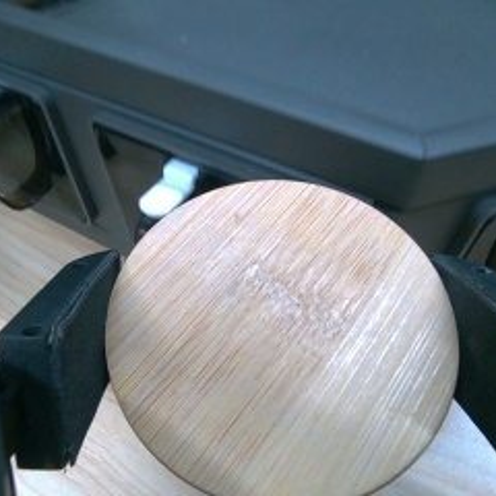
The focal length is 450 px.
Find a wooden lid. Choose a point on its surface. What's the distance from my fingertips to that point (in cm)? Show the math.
Where the fingertips would meet: pixel (265, 282), depth ≈ 11.2 cm
Wooden lid: pixel (282, 331), depth ≈ 8.5 cm
Forward = object depth - fingertip depth = 8.5 - 11.2 = -2.7 cm
Right of the fingertips ≈ 0.1 cm
Down from the fingertips ≈ 0.7 cm
Total distance = √(forward² + right² + down²) = √((-2.7)² + 0.1² + 0.7²) = 2.8 cm
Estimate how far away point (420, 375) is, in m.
0.082
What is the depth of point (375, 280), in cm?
8.9
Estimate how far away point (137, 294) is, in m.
0.090
